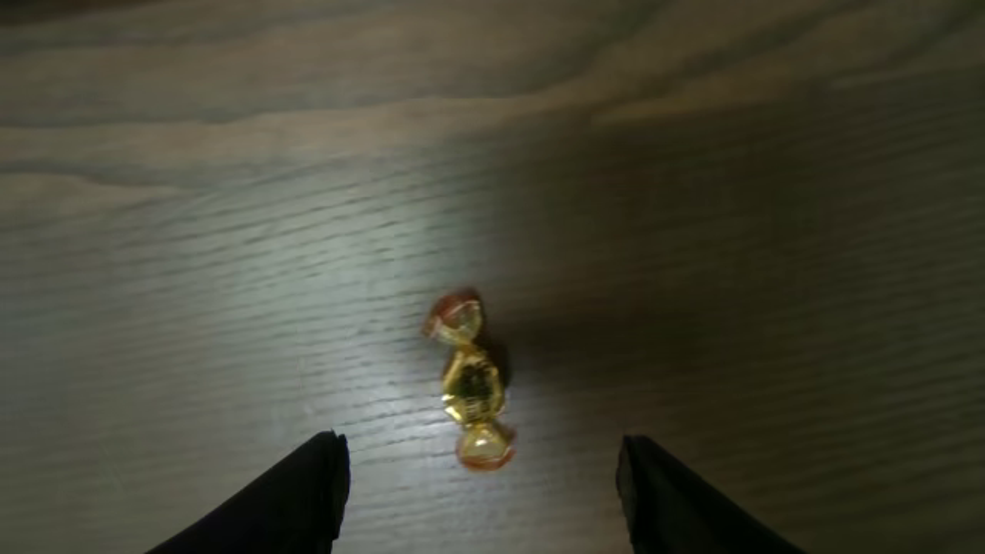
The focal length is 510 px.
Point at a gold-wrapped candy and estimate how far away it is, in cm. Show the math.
Position in the image: (473, 391)
Edge pixels: (447, 296), (493, 469)
Apparent size = sqrt((493 - 447)^2 + (469 - 296)^2) = 179 px
Physical size: about 6.1 cm
Depth = focal length * physical size / apparent size = 510 * 6.1 / 179 = 17.4 cm
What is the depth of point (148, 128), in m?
0.160
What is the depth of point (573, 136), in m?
0.162
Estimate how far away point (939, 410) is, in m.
0.171
